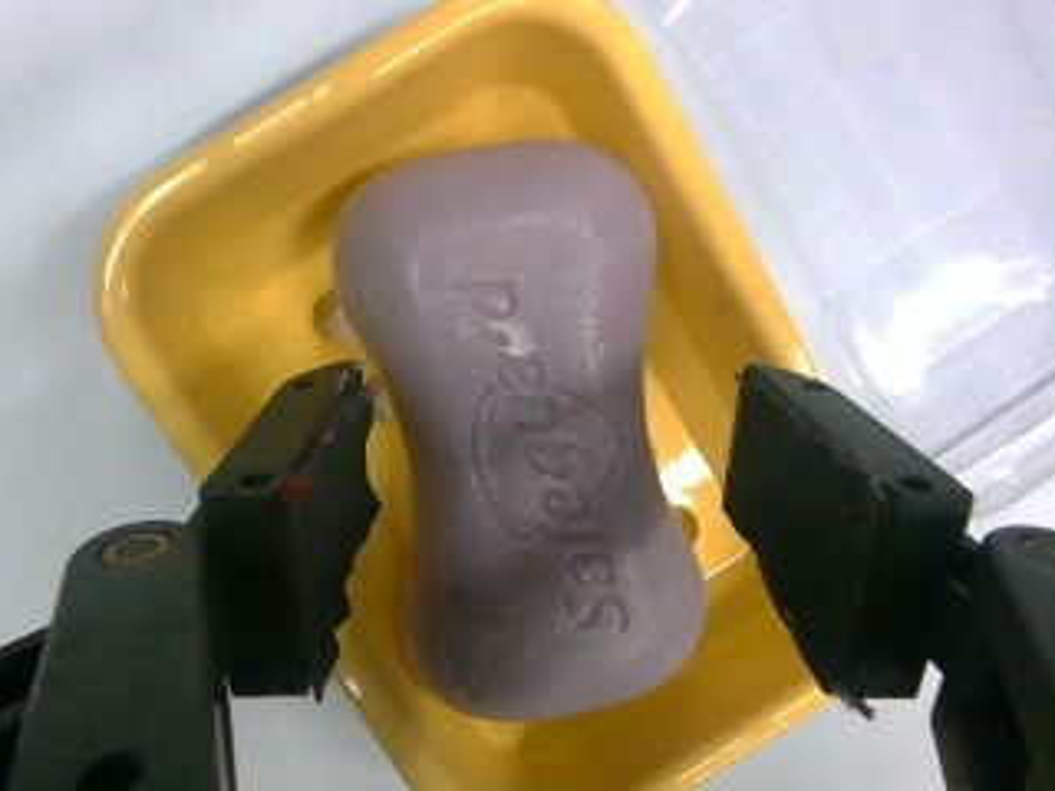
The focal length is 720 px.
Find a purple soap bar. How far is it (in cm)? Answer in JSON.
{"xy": [496, 238], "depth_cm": 10.1}
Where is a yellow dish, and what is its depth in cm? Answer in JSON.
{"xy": [496, 74], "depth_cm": 11.6}
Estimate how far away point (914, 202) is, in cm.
14.9
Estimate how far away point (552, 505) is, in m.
0.106
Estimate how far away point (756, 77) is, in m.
0.143
